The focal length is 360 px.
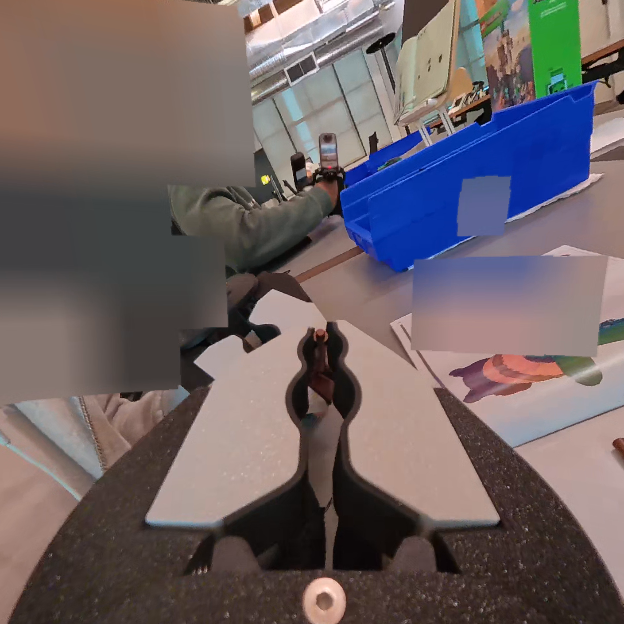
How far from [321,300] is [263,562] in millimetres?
387

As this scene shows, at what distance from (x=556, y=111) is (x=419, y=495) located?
1.655 ft

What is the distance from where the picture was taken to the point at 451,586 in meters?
0.045

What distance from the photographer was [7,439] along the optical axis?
0.227m

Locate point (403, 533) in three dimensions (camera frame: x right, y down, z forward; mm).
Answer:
(17, 40, 60)

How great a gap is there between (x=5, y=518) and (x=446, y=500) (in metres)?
0.255

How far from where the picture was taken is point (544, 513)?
0.193 ft

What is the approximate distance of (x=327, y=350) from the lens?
14.2 cm

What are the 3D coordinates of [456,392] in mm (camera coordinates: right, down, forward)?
(95, 53, 223)

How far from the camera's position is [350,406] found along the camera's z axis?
0.305ft

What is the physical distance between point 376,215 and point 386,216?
13mm

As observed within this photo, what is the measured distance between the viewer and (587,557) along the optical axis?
52 mm

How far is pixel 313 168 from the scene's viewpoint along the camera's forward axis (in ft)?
3.912

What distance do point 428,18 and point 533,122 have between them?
0.801 m

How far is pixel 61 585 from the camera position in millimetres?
51

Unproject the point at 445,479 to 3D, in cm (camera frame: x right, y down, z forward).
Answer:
(2.7, 3.3, 6.6)

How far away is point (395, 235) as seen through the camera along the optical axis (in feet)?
1.483
